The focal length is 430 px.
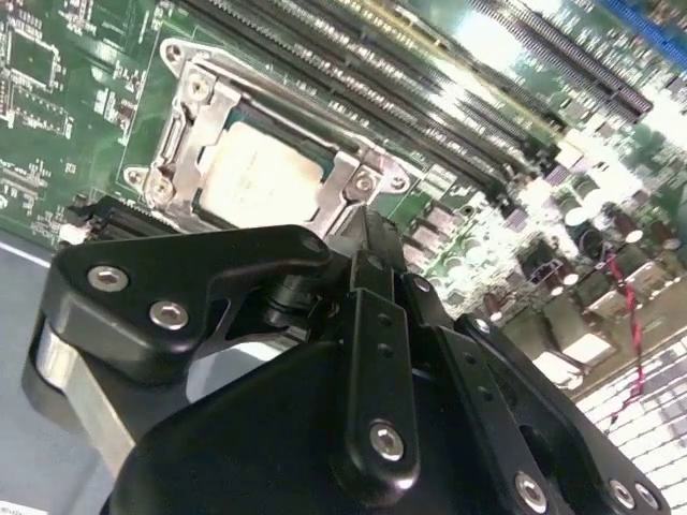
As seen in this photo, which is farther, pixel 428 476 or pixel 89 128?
pixel 89 128

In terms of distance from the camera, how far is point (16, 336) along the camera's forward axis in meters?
0.17

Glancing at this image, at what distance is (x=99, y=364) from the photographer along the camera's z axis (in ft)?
0.23

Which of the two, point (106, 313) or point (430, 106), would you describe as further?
point (430, 106)

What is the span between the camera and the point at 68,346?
69 millimetres

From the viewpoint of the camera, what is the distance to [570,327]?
186 mm

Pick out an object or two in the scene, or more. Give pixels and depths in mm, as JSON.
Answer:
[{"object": "cpu", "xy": [263, 173], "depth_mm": 166}]

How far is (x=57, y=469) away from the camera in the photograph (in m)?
0.15

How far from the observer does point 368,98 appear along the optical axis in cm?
15.2

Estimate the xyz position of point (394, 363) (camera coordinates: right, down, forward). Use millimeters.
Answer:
(10, 20, 80)

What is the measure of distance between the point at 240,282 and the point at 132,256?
23 mm

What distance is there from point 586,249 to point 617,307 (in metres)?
0.04

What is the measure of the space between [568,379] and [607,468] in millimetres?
122

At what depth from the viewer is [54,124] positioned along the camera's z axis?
0.17 meters

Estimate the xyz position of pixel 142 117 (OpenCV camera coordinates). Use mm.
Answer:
(-78, -54, 164)

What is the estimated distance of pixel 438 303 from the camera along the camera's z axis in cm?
12.1

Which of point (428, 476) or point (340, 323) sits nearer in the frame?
point (428, 476)

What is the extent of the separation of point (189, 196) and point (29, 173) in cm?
7.4
